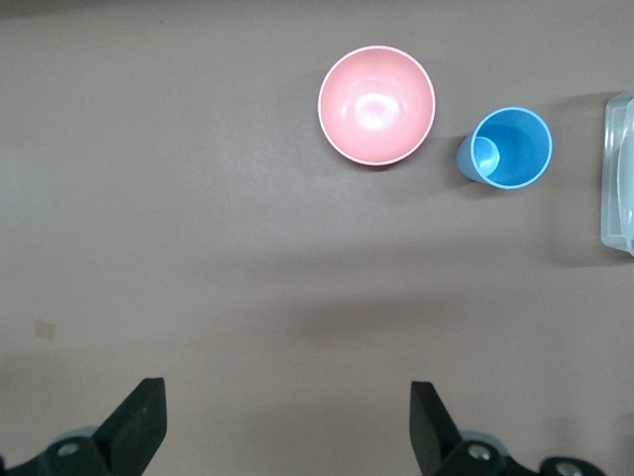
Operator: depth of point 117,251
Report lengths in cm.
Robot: About 56.9 cm.
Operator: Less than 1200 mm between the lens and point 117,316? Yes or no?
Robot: yes
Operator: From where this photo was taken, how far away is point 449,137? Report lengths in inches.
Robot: Close to 20.9 in.
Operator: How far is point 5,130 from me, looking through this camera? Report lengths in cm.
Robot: 56.2 cm, roughly.
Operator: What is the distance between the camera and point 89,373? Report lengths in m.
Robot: Somewhere near 0.587 m.
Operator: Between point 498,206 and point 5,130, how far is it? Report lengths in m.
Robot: ~0.666 m
